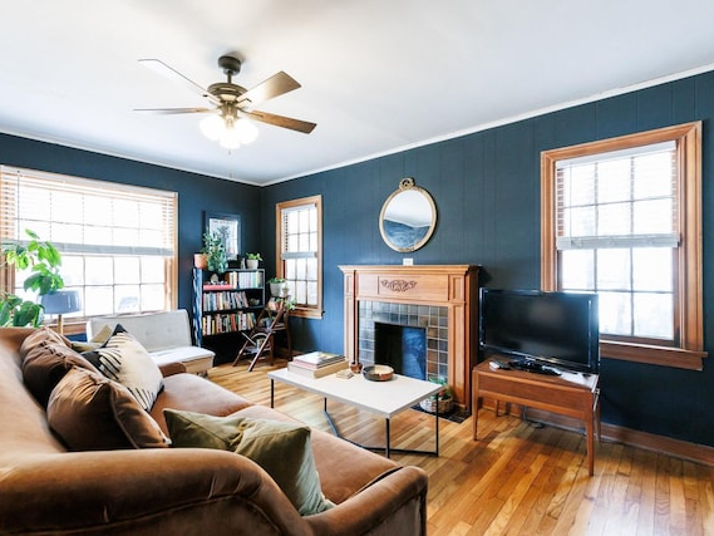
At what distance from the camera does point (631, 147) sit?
8.85ft

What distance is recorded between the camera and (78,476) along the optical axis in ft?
1.81

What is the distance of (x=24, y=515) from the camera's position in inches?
20.0

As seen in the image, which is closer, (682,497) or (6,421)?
(6,421)

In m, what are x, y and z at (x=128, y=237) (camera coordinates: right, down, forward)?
(-2.67, -0.35, 4.18)

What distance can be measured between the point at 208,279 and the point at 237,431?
13.2 ft

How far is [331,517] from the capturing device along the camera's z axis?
40.1 inches

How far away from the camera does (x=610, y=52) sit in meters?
2.25

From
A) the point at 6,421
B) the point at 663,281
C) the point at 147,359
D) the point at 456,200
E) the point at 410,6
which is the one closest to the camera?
the point at 6,421

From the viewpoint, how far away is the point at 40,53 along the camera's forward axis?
2.15 meters

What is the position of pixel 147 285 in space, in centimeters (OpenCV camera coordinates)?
(-255, 21, 436)

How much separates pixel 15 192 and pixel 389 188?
12.2ft

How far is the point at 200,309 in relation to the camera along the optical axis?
445 cm

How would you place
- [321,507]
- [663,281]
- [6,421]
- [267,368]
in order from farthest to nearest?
[267,368] > [663,281] > [321,507] > [6,421]

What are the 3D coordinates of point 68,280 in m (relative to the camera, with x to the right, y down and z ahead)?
(-3.04, 0.13, 3.74)

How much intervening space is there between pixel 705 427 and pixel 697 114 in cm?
206

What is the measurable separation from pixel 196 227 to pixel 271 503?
15.0 ft

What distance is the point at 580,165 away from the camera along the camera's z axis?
2.94 meters

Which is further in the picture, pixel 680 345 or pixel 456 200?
pixel 456 200

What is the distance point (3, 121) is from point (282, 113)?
2.50 m

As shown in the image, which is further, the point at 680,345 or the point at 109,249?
the point at 109,249

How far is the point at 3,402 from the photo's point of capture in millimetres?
907

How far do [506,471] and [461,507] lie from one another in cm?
51
